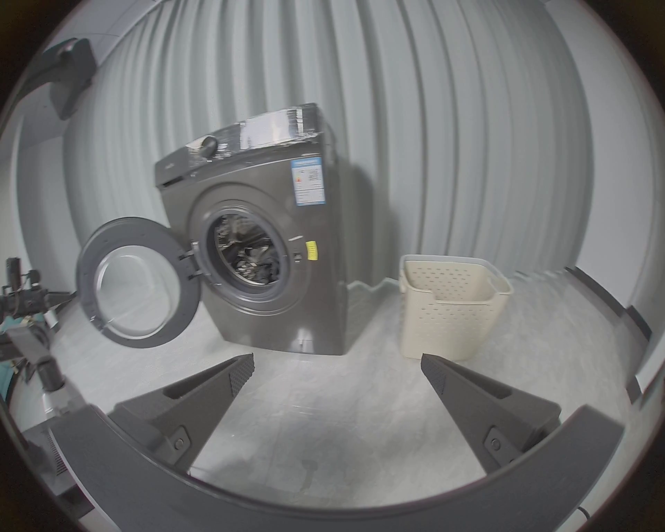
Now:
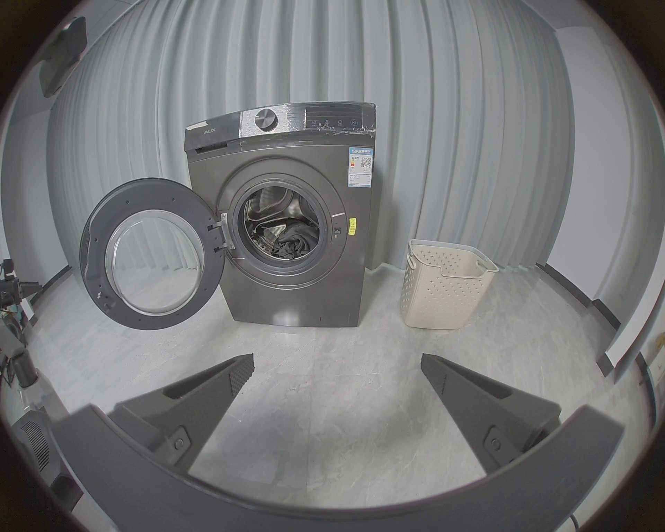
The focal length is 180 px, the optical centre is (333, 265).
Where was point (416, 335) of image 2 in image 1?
[411, 367]
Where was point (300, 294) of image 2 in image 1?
[277, 320]
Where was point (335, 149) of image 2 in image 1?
[277, 166]
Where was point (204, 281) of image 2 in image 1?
[181, 306]
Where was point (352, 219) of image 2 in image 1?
[311, 243]
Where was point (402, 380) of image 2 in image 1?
[382, 421]
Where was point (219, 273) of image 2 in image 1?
[196, 299]
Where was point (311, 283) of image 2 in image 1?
[284, 310]
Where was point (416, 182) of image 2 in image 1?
[414, 186]
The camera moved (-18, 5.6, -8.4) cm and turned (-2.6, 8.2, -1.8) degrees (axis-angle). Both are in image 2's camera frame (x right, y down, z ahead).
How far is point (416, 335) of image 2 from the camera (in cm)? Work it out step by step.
Same point in image 1: (411, 367)
Lens distortion: too large to triangulate
Estimated depth ≈ 75.0 cm
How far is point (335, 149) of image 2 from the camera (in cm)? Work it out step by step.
Same point in image 1: (277, 166)
Lens distortion: too large to triangulate
Estimated depth ≈ 43.6 cm
